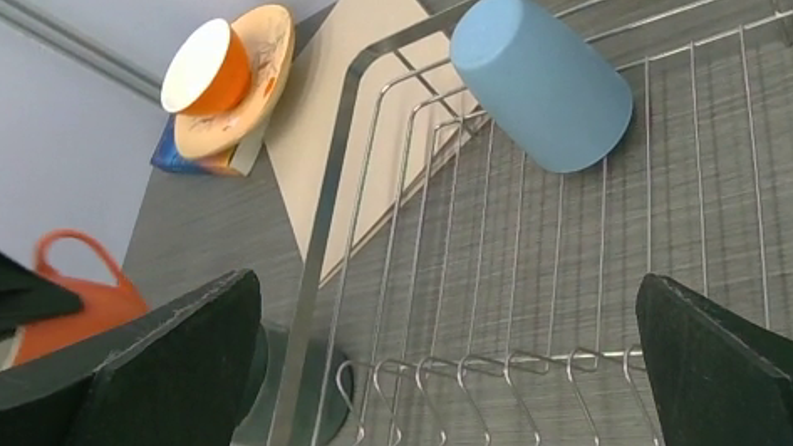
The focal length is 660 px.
Keeping the matte light-blue cup located at <549, 89> where it is, which way must the orange cup located at <207, 81> be moved to reach it, right or left? Right.
From the camera's point of view, does the matte light-blue cup located at <549, 89> need to move closer or farther to get to the orange cup located at <207, 81>? Farther.
Is the matte light-blue cup located at <549, 89> over 1.1 inches wide? Yes.
